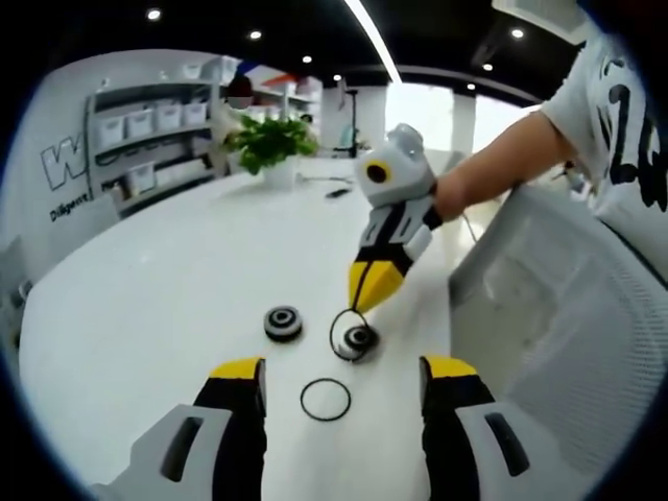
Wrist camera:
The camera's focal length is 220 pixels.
<question>camera to the surface at x=496, y=98 distance pls
Use metres.</question>
<answer>about 3.07 m</answer>
<question>How far back from the lens is the surface at x=225, y=309 in metres?</question>
<answer>about 0.25 m</answer>
<question>Okay, how far behind the surface at x=293, y=193 does the surface at x=450, y=110 sit in metres?</question>
<answer>about 2.95 m</answer>
<question>How far into the scene is the surface at x=297, y=93, counting from the camera in metres?</question>
<answer>about 3.25 m</answer>
